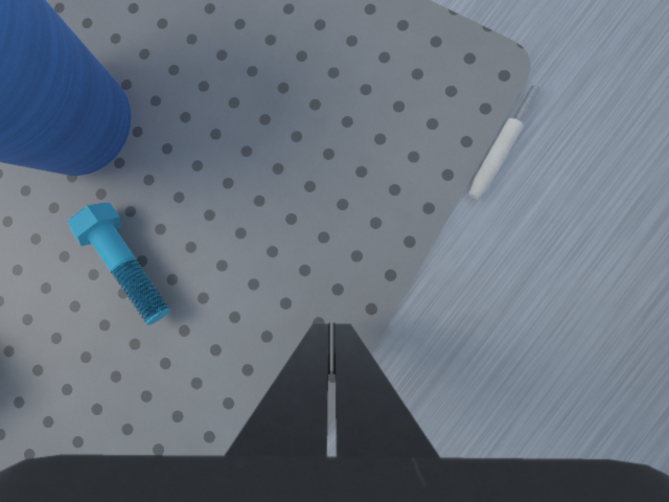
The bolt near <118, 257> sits 19.1 centimetres from the camera.
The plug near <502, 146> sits 19.4 centimetres from the camera.
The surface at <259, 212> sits 20.4 centimetres from the camera.
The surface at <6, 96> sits 13.4 centimetres from the camera.
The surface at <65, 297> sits 20.6 centimetres from the camera.
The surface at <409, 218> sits 19.9 centimetres from the camera.
